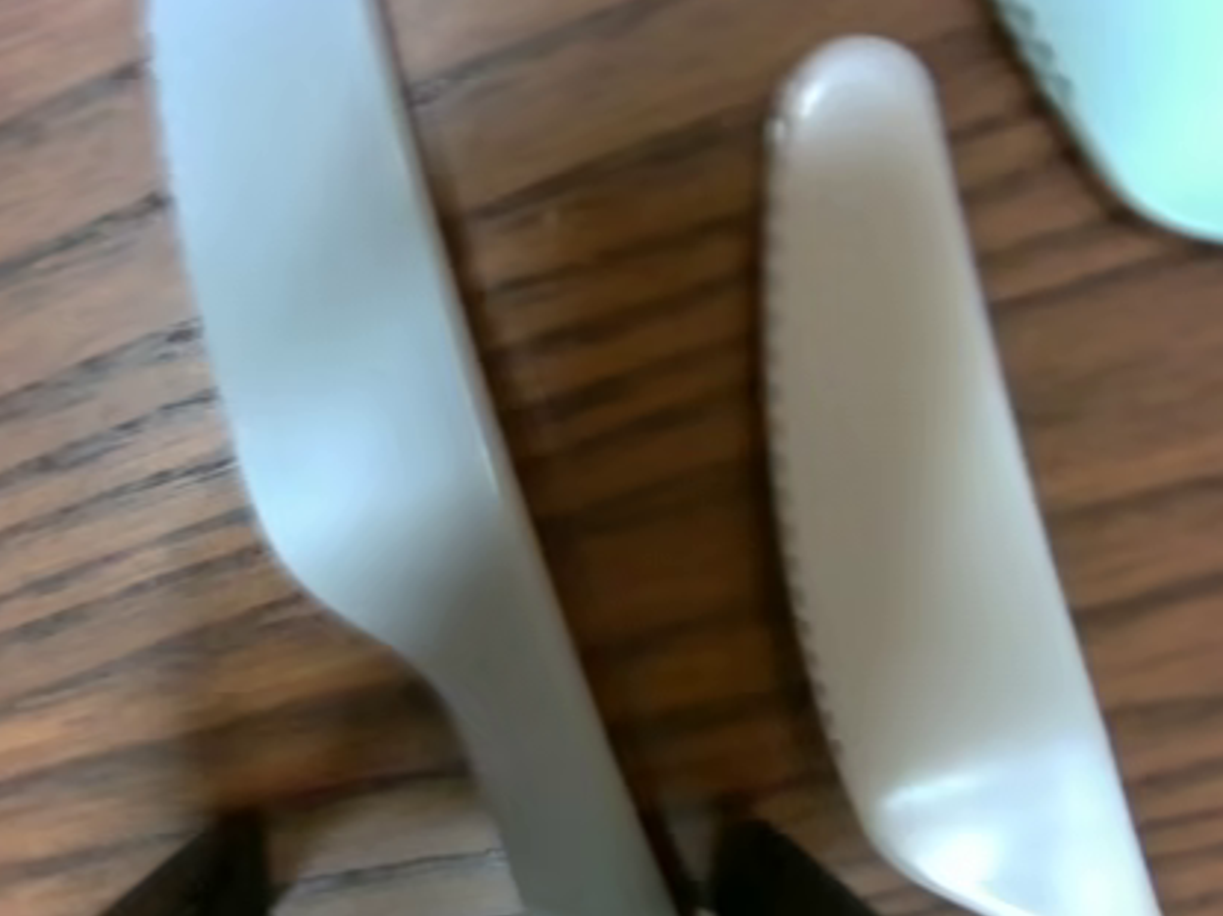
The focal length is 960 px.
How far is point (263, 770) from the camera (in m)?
0.093
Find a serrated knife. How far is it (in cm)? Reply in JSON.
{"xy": [358, 410], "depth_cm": 7.9}
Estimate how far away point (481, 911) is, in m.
0.098
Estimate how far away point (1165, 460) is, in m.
0.084
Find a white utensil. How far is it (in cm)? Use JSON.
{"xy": [962, 711], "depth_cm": 8.7}
